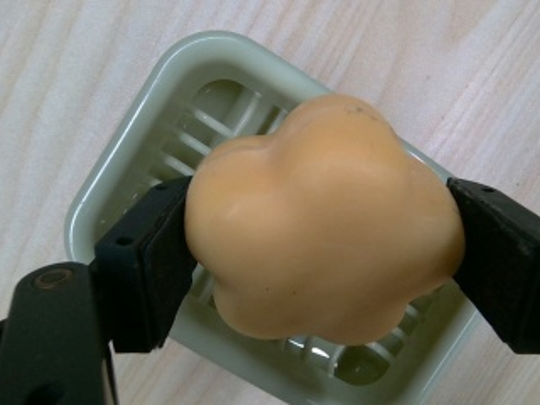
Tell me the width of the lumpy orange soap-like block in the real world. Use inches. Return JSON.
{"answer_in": 2.2}
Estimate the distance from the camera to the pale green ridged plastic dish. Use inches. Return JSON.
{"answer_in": 4.5}
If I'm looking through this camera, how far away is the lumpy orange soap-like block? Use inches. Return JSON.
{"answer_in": 2.8}
